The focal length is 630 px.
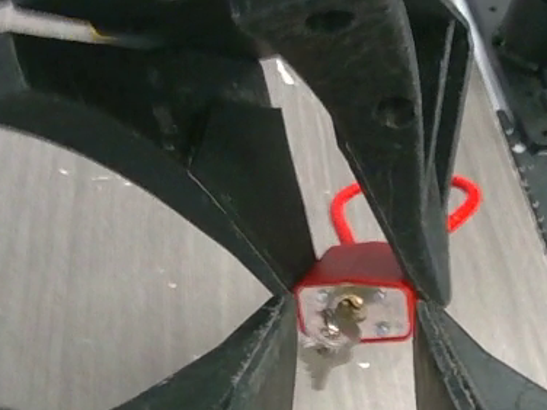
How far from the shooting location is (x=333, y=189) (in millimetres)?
400

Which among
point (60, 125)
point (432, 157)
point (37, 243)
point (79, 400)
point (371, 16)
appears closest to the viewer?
point (371, 16)

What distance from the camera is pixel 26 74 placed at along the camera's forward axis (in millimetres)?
110

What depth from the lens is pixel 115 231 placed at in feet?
1.228

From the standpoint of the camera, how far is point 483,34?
19.43 inches

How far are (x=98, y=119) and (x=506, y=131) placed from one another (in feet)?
1.229

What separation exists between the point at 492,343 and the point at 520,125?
0.176 m

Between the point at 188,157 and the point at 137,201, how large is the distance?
0.248 meters

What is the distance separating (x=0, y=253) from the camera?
0.362 meters

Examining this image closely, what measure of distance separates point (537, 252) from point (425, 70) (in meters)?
0.265

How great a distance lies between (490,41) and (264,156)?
1.214 ft

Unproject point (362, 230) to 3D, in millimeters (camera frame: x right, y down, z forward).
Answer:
(56, 16, 381)

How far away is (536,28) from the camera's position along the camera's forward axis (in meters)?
0.441

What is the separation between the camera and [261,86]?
187 mm

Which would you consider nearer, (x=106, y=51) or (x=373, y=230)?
(x=106, y=51)

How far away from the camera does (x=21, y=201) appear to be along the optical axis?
384 mm

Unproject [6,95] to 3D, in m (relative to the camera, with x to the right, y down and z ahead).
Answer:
(-0.043, -0.018, 0.112)

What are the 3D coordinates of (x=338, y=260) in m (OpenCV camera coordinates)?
(0.020, 0.017, 0.186)

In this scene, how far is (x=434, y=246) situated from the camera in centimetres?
16.0

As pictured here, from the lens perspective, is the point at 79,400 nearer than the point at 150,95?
No

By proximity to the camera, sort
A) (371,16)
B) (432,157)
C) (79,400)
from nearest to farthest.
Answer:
(371,16), (432,157), (79,400)

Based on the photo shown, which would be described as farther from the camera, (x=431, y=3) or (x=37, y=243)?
(x=37, y=243)

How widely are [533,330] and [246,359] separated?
0.950ft
